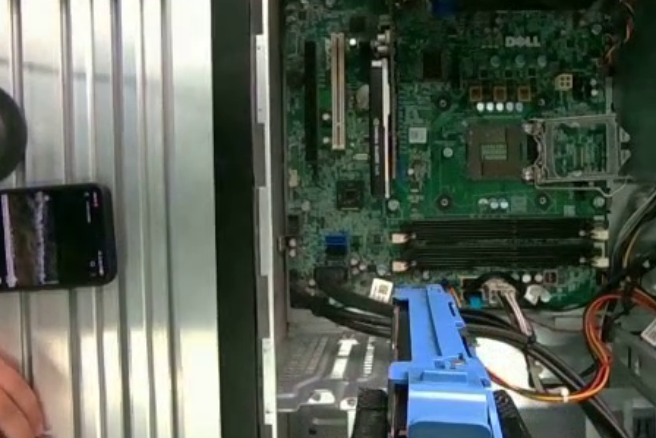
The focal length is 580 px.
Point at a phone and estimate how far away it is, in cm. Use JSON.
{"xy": [16, 238], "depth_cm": 44.4}
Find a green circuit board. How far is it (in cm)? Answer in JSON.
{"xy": [476, 76], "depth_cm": 44.0}
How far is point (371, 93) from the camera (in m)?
0.372
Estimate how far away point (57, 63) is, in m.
0.454
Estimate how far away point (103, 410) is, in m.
0.460
